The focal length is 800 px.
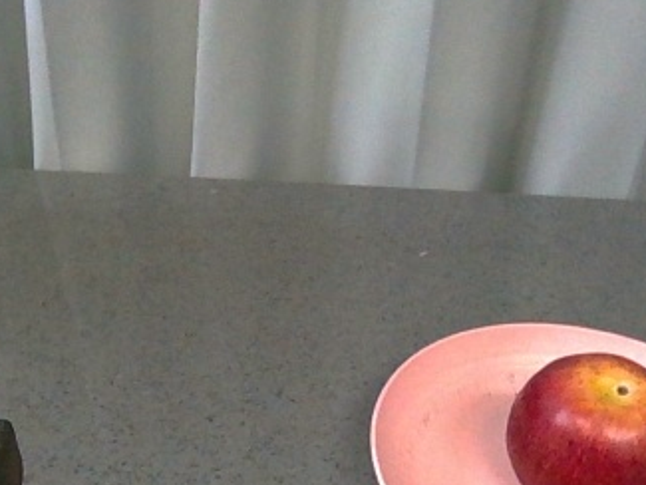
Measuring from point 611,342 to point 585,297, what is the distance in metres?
0.10

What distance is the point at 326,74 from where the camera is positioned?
2.340 feet

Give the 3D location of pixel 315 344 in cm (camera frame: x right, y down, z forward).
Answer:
(-0.6, 6.7, 52.1)

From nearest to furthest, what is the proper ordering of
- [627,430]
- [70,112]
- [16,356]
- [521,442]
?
[627,430] → [521,442] → [16,356] → [70,112]

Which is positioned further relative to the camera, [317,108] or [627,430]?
[317,108]

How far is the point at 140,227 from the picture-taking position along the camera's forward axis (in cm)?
65.8

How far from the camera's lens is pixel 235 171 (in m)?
0.75

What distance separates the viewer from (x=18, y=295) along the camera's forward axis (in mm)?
558

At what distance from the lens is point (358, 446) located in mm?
438

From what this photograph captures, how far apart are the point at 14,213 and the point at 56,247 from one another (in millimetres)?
80

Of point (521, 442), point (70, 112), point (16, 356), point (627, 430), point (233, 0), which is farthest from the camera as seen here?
point (70, 112)

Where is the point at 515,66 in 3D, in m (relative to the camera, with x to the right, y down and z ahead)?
(0.163, -0.149, 0.700)

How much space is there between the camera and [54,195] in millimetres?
707

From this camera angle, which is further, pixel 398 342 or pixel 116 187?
pixel 116 187

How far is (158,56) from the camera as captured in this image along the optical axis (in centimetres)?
70.9

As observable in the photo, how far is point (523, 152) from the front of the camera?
74.9 centimetres

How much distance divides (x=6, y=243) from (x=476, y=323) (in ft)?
1.22

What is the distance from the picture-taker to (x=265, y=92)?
70.8 centimetres

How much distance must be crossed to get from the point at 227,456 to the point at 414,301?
8.00 inches

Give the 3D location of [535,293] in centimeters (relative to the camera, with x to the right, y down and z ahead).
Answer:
(15.4, 3.7, 59.0)

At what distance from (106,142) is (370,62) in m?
0.25

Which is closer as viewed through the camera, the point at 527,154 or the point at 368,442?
the point at 368,442

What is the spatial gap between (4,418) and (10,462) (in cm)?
38.5
